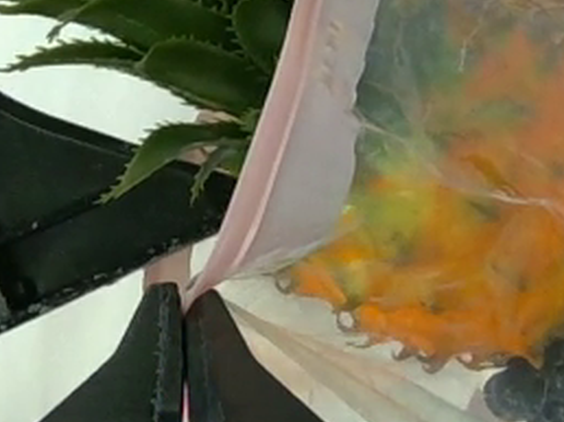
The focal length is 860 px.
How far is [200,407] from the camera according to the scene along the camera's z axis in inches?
3.66

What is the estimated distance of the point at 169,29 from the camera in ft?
0.650

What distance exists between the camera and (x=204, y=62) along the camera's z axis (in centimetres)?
19.6

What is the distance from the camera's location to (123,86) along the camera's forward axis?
24.31 inches

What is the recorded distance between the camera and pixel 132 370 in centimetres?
10.4

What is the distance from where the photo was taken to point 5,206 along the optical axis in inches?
9.19

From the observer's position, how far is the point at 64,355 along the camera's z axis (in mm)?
614

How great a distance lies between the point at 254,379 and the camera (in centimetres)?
10.2

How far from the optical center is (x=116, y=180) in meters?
0.243
